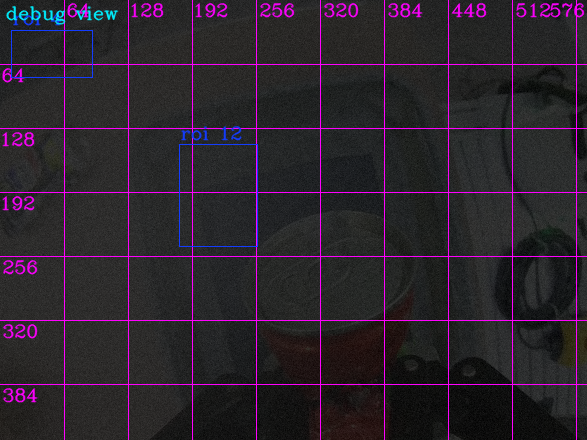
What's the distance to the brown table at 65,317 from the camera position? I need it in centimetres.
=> About 31.0 centimetres.
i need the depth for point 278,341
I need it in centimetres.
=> Looks like 9.4 centimetres.
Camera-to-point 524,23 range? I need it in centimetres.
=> Roughly 126.9 centimetres.
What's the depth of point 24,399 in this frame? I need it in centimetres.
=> It's 30.0 centimetres away.
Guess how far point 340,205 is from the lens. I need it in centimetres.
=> I'd estimate 31.4 centimetres.
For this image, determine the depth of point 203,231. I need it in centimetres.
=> About 31.0 centimetres from the camera.
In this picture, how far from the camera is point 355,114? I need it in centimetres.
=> Estimated at 30.2 centimetres.
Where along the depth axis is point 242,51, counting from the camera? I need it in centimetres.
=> The depth is 33.6 centimetres.
